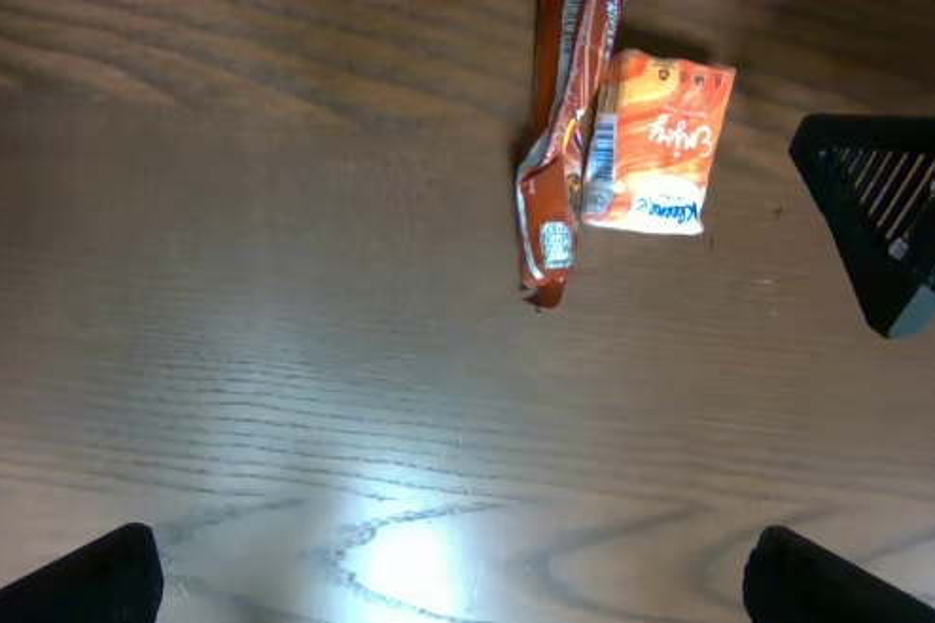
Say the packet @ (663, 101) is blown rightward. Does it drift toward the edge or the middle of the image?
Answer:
the edge
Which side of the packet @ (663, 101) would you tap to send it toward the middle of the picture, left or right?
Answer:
right
